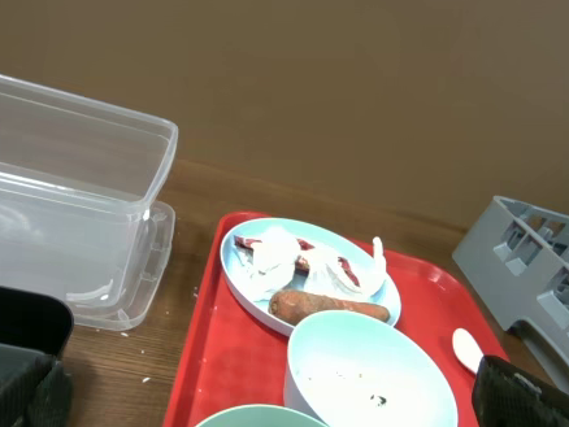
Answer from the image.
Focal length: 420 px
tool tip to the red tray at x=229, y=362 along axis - 171 millimetres
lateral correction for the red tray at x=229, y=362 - left
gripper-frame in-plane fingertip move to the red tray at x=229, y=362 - 32 millimetres to the left, then 159 millimetres down
